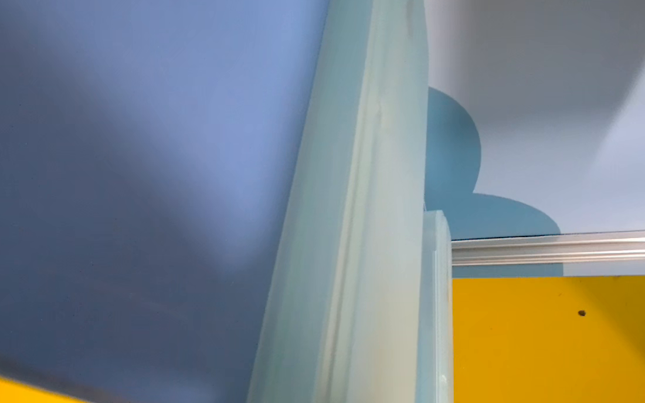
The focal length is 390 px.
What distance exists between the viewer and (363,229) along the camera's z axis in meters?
0.086

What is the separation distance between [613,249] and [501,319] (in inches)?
15.30

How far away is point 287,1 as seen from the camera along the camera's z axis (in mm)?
103

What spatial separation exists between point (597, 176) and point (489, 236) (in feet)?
0.645

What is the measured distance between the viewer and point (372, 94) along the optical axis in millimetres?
102

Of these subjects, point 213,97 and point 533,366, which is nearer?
point 213,97

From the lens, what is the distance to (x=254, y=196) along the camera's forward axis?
0.086 meters

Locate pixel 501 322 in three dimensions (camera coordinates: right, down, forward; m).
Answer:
(0.173, 0.112, 0.376)

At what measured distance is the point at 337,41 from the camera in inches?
4.50

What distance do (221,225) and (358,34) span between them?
0.211 feet

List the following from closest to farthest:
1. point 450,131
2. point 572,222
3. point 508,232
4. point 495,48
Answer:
point 495,48 → point 450,131 → point 572,222 → point 508,232

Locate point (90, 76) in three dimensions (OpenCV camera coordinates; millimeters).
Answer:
(-32, -16, 57)

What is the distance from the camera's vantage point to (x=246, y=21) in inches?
3.46

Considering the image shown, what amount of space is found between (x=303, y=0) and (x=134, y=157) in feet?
0.227

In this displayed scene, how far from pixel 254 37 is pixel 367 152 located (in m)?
0.034

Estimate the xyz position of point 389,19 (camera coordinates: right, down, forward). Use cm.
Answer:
(1.8, -4.7, 12.0)

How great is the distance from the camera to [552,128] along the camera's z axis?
44.4 centimetres

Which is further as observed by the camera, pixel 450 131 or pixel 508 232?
pixel 508 232

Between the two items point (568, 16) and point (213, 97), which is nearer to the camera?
point (213, 97)

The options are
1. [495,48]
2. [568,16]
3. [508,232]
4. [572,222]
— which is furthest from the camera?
[508,232]

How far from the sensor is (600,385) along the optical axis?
1.057ft

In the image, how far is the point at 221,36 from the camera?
0.080 meters

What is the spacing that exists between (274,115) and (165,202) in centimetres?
3.7
